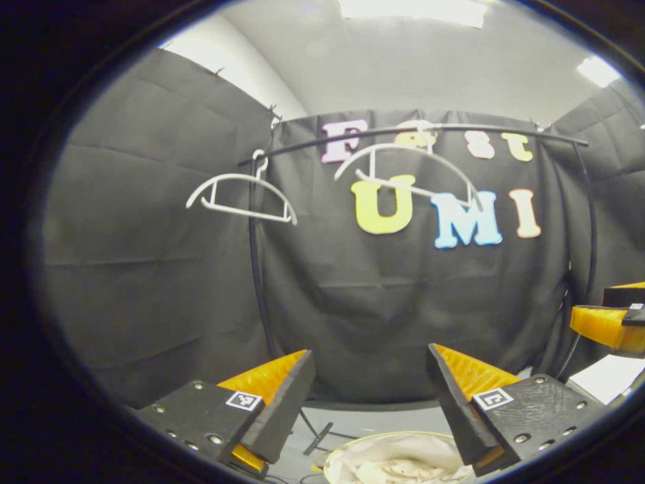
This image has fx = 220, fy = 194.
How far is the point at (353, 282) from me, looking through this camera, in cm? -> 97.7 cm
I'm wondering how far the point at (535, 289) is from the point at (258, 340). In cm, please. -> 144.4 cm
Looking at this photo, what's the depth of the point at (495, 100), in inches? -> 58.2 in
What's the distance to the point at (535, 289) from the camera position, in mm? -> 682 mm
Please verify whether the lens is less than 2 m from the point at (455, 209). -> yes
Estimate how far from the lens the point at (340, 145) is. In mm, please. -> 1148 mm
